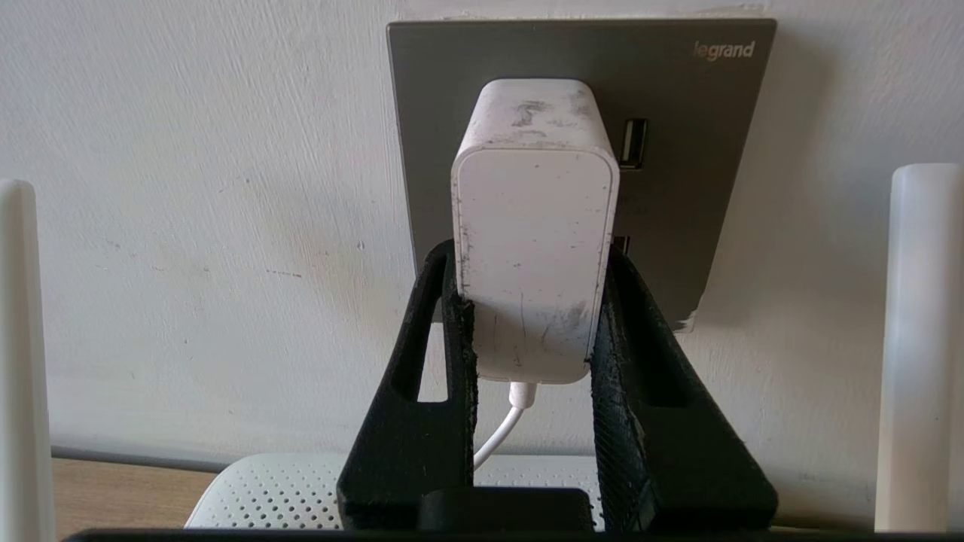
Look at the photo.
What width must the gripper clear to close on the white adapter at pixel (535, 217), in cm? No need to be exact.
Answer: 3
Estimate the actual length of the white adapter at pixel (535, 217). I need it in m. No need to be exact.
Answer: 0.07
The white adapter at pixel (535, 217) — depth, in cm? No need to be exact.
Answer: 10
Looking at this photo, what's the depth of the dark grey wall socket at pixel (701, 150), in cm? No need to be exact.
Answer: 13
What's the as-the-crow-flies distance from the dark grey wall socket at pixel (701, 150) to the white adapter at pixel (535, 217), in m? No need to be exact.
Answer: 0.06
